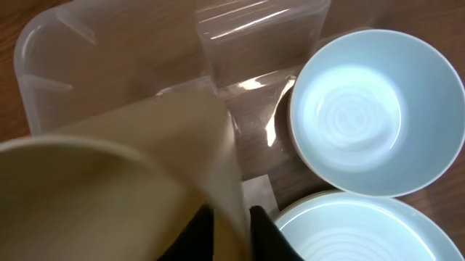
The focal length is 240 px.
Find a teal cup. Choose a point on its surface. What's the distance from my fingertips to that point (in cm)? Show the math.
Where the fingertips would meet: pixel (230, 214), depth ≈ 9.5 cm
Teal cup: pixel (376, 119), depth ≈ 20.5 cm
Forward = object depth - fingertip depth = 20.5 - 9.5 = 11.0 cm
Right of the fingertips ≈ 12.7 cm
Down from the fingertips ≈ -4.4 cm
Straight-line distance = √(forward² + right² + down²) = √(11.0² + 12.7² + (-4.4)²) = 17.4 cm
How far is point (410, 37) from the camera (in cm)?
16.5
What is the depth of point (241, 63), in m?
0.219
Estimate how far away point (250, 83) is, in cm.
24.2
